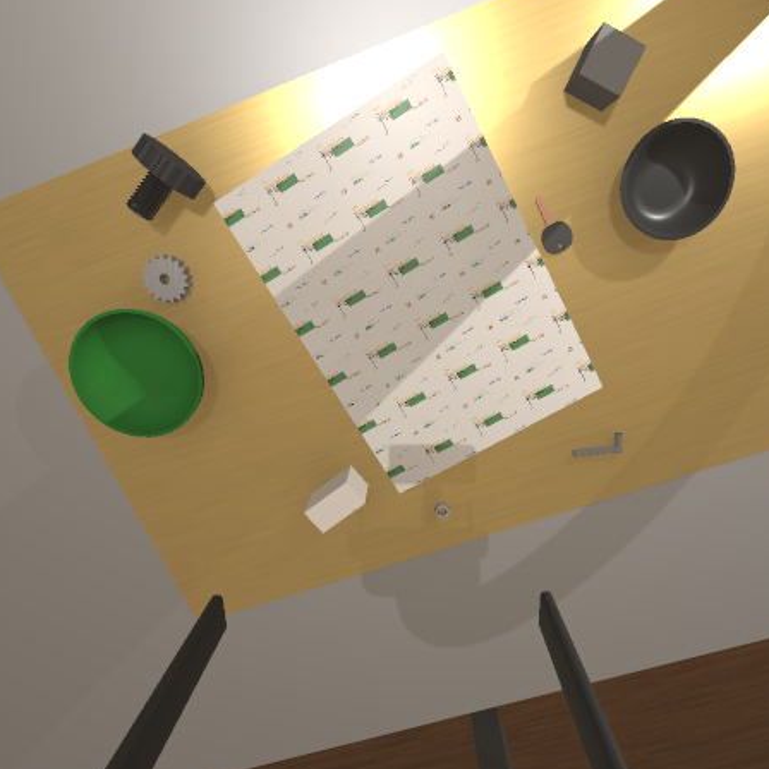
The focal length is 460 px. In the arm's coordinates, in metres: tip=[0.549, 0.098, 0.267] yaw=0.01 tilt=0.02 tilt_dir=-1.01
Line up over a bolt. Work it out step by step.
Bolt: pixel (162, 177)
Spot straight below the gripper: (397, 374)
Offset right in the picture ~ -0.160 m
Offset up in the picture ~ 0.156 m
Picture right, in the arm's axes = (cos(yaw), sin(yaw)) = (cos(0.01), sin(0.01)) = (1.000, 0.010)
Picture up, in the arm's axes = (-sin(yaw), cos(yaw)) = (-0.010, 1.000)
Move = offset right * picture right + offset up * picture up = -0.160 * (1.000, 0.010) + 0.156 * (-0.010, 1.000) = (-0.162, 0.154) m
New position = tip + move = (0.549, 0.098) + (-0.162, 0.154) = (0.387, 0.252) m
Length of the move = sqrt((-0.162)**2 + 0.154**2) = 0.224 m
Lined up to begin with (within 0.02 m)? 0.224 >= 0.02, so no
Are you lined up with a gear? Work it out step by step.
Gear: pixel (160, 284)
Spot straight below the gripper: (397, 374)
Offset right in the picture ~ -0.191 m
Offset up in the picture ~ 0.082 m
Picture right, in the arm's axes = (cos(yaw), sin(yaw)) = (cos(0.01), sin(0.01)) = (1.000, 0.010)
Picture up, in the arm's axes = (-sin(yaw), cos(yaw)) = (-0.010, 1.000)
Move = offset right * picture right + offset up * picture up = -0.191 * (1.000, 0.010) + 0.082 * (-0.010, 1.000) = (-0.192, 0.080) m
New position = tip + move = (0.549, 0.098) + (-0.192, 0.080) = (0.357, 0.178) m
Length of the move = sqrt((-0.192)**2 + 0.080**2) = 0.208 m
Lined up (within 0.02 m)? 0.208 >= 0.02, so no
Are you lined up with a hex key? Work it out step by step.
Hex key: pixel (601, 448)
Spot straight below the gripper: (397, 374)
Offset right in the picture ~ 0.185 m
Offset up in the picture ~ -0.072 m
Picture right, in the arm's axes = (cos(yaw), sin(yaw)) = (cos(0.01), sin(0.01)) = (1.000, 0.010)
Picture up, in the arm's axes = (-sin(yaw), cos(yaw)) = (-0.010, 1.000)
Move = offset right * picture right + offset up * picture up = 0.185 * (1.000, 0.010) + (-0.072) * (-0.010, 1.000) = (0.186, -0.070) m
New position = tip + move = (0.549, 0.098) + (0.186, -0.070) = (0.735, 0.028) m
Length of the move = sqrt(0.186**2 + (-0.070)**2) = 0.199 m
Lined up (within 0.02 m)? 0.199 >= 0.02, so no
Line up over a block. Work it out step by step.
Block: pixel (337, 500)
Spot straight below the gripper: (397, 374)
Offset right in the picture ~ -0.054 m
Offset up in the picture ~ -0.103 m
Picture right, in the arm's axes = (cos(yaw), sin(yaw)) = (cos(0.01), sin(0.01)) = (1.000, 0.010)
Picture up, in the arm's axes = (-sin(yaw), cos(yaw)) = (-0.010, 1.000)
Move = offset right * picture right + offset up * picture up = -0.054 * (1.000, 0.010) + (-0.103) * (-0.010, 1.000) = (-0.053, -0.104) m
New position = tip + move = (0.549, 0.098) + (-0.053, -0.104) = (0.496, -0.006) m
Length of the move = sqrt((-0.053)**2 + (-0.104)**2) = 0.117 m
Lined up to begin with (within 0.02 m)? 0.117 >= 0.02, so no
